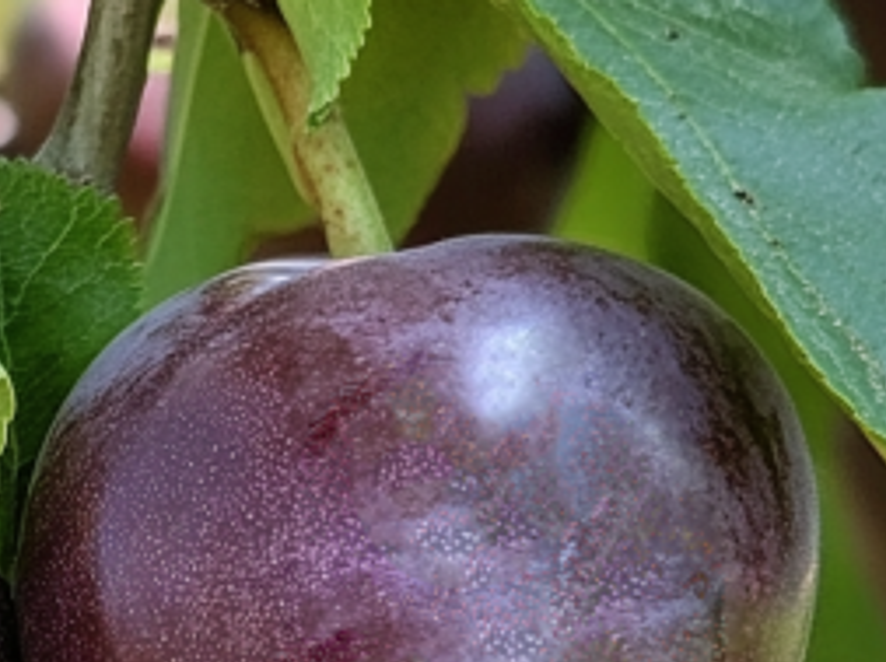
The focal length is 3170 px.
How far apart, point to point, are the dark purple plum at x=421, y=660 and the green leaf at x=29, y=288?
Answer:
About 4.2 cm
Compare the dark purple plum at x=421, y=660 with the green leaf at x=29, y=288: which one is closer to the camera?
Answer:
The dark purple plum
